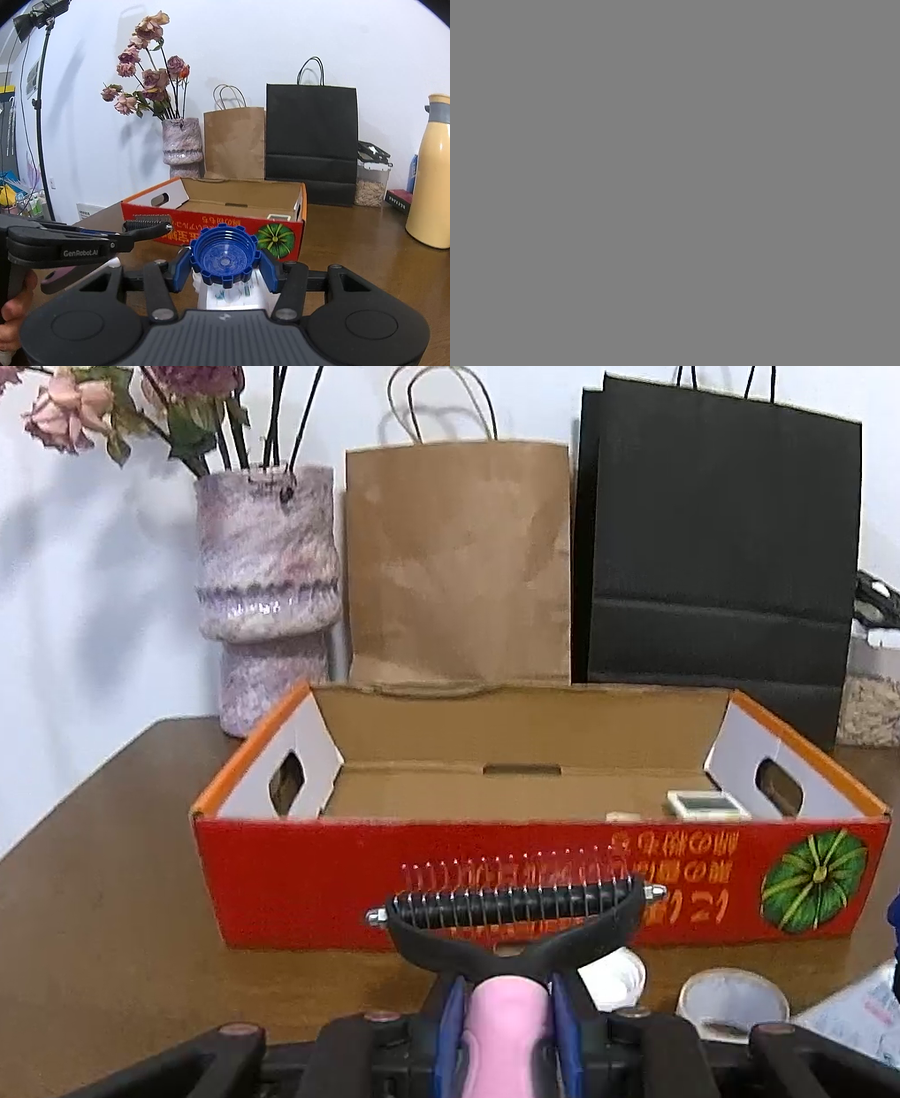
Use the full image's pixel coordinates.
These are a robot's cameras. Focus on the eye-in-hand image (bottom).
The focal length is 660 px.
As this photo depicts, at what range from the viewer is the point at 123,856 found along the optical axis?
1.238 feet

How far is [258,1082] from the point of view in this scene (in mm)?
85

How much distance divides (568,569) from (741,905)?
1.233 ft

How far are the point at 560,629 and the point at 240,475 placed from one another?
308 mm

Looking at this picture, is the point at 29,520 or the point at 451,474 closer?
the point at 451,474

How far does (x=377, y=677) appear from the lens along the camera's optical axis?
613mm

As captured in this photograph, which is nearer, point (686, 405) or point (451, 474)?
point (686, 405)

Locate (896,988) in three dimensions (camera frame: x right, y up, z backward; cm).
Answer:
(11.4, -6.2, -13.0)

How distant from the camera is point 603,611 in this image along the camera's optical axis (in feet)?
1.768

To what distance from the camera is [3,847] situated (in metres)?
0.755

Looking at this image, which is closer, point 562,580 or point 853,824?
point 853,824

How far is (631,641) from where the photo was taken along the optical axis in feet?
1.791

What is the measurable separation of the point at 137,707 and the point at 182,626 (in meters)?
0.112

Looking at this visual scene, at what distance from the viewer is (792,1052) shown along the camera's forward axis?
0.251 ft

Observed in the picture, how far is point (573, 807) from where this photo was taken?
437 mm

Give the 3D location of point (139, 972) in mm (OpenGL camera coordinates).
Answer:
(-150, -108, -273)

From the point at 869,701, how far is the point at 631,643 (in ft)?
0.866
